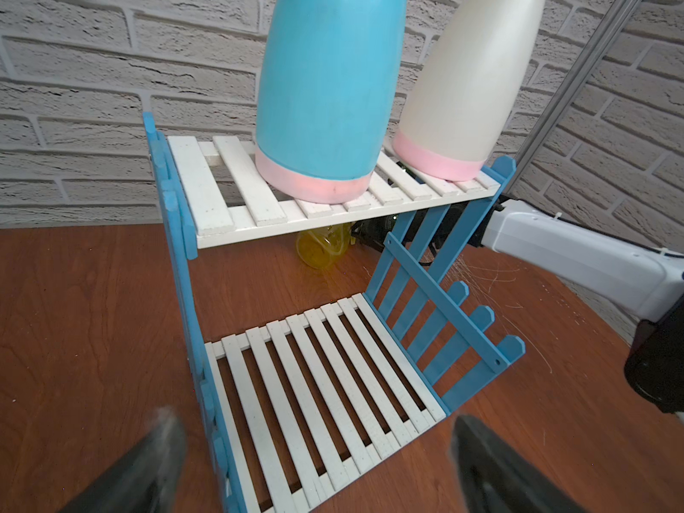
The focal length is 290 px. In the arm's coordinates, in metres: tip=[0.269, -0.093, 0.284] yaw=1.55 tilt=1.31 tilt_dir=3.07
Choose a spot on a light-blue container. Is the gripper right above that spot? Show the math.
Light-blue container: at (334, 41)
Spot straight below the gripper: below the picture
Offset right in the picture ≈ -0.011 m
Offset up in the picture ≈ 0.125 m
Picture right, in the arm's axes = (cos(yaw), sin(yaw)) = (cos(1.55), sin(1.55)) = (0.021, 1.000)
Picture up, in the arm's axes = (-sin(yaw), cos(yaw)) = (-1.000, 0.021)
Move = offset right × picture right + offset up × picture up = -0.011 × (0.021, 1.000) + 0.125 × (-1.000, 0.021) = (-0.125, -0.008) m
Target = tip + move = (0.269, -0.093) + (-0.125, -0.008) = (0.144, -0.101) m
Distance to move = √((-0.125)² + (-0.008)²) = 0.125 m
Lined up (within 0.02 m)? 0.125 ≥ 0.02, so no
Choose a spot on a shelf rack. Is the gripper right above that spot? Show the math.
Shelf rack: at (203, 223)
Spot straight below the gripper: below the picture
Offset right in the picture ≈ -0.063 m
Offset up in the picture ≈ 0.087 m
Picture right, in the arm's axes = (cos(yaw), sin(yaw)) = (cos(1.55), sin(1.55)) = (0.021, 1.000)
Picture up, in the arm's axes = (-sin(yaw), cos(yaw)) = (-1.000, 0.021)
Move = offset right × picture right + offset up × picture up = -0.063 × (0.021, 1.000) + 0.087 × (-1.000, 0.021) = (-0.088, -0.061) m
Target = tip + move = (0.269, -0.093) + (-0.088, -0.061) = (0.181, -0.154) m
Distance to move = √((-0.088)² + (-0.061)²) = 0.107 m
Lined up (within 0.02 m)? 0.107 ≥ 0.02, so no
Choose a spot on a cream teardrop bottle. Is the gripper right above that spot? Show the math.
Cream teardrop bottle: at (468, 84)
Spot straight below the gripper: below the picture
Offset right in the picture ≈ 0.096 m
Offset up in the picture ≈ 0.201 m
Picture right, in the arm's axes = (cos(yaw), sin(yaw)) = (cos(1.55), sin(1.55)) = (0.021, 1.000)
Picture up, in the arm's axes = (-sin(yaw), cos(yaw)) = (-1.000, 0.021)
Move = offset right × picture right + offset up × picture up = 0.096 × (0.021, 1.000) + 0.201 × (-1.000, 0.021) = (-0.199, 0.100) m
Target = tip + move = (0.269, -0.093) + (-0.199, 0.100) = (0.070, 0.007) m
Distance to move = √((-0.199)² + 0.100²) = 0.223 m
Lined up (within 0.02 m)? 0.223 ≥ 0.02, so no
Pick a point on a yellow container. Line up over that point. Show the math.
Yellow container: at (314, 253)
Spot straight below the gripper: below the picture
Offset right in the picture ≈ 0.035 m
Offset up in the picture ≈ 0.375 m
Picture right, in the arm's axes = (cos(yaw), sin(yaw)) = (cos(1.55), sin(1.55)) = (0.021, 1.000)
Picture up, in the arm's axes = (-sin(yaw), cos(yaw)) = (-1.000, 0.021)
Move = offset right × picture right + offset up × picture up = 0.035 × (0.021, 1.000) + 0.375 × (-1.000, 0.021) = (-0.374, 0.043) m
Target = tip + move = (0.269, -0.093) + (-0.374, 0.043) = (-0.105, -0.050) m
Distance to move = √((-0.374)² + 0.043²) = 0.376 m
Already lined up (within 0.02 m)? 0.376 ≥ 0.02, so no
